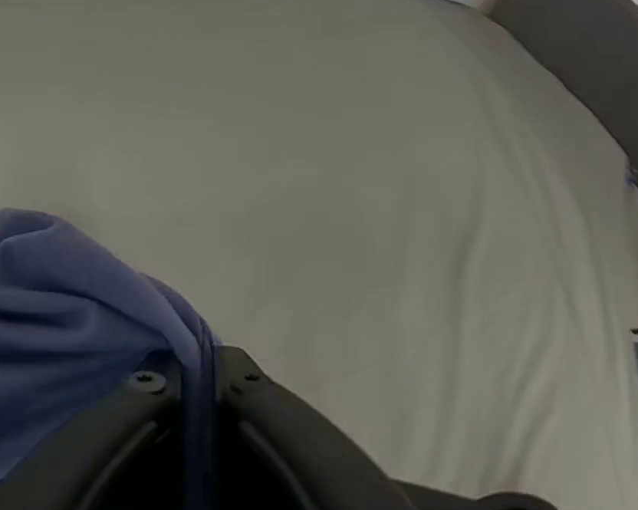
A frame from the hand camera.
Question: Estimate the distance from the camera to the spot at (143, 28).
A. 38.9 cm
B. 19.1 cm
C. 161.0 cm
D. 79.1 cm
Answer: A

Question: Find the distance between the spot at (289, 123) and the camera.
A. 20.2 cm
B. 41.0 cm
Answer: B

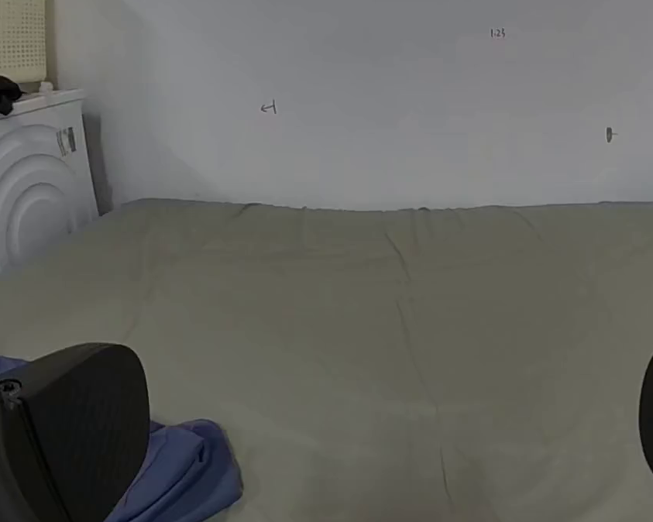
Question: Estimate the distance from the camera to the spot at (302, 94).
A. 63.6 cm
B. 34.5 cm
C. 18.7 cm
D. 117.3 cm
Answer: D

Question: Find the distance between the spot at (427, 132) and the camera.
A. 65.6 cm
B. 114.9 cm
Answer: B

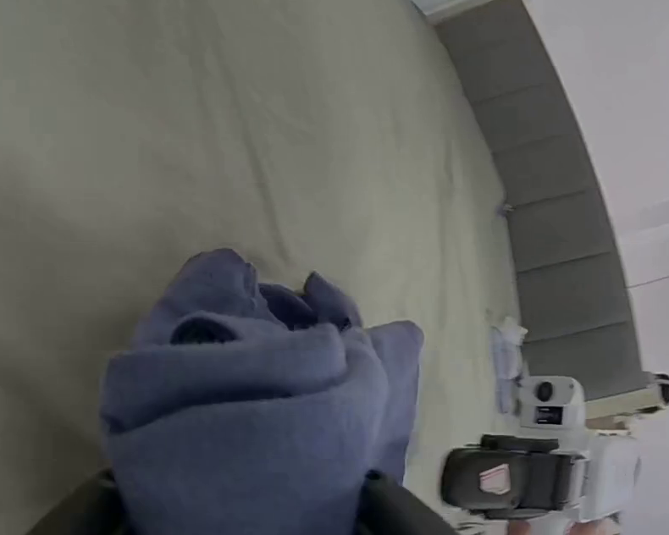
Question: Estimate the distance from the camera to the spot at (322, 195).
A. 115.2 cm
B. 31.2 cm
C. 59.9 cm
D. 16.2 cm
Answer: B

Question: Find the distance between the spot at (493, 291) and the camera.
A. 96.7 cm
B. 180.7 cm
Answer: A

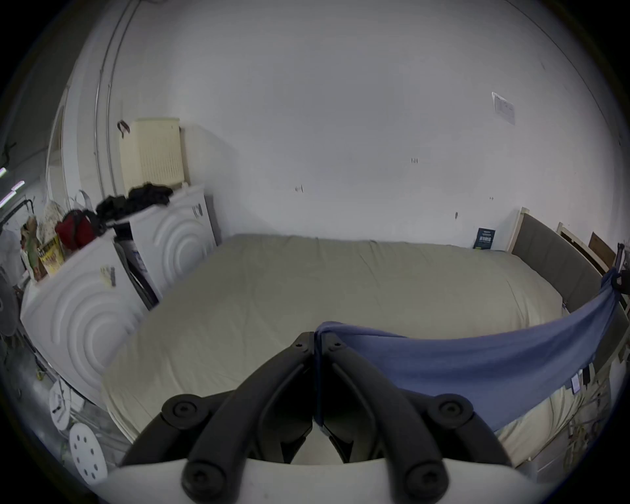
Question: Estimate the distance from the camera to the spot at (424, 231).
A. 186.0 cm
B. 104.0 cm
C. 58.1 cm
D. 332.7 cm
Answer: B

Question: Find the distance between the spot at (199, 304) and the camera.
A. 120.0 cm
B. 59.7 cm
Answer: B

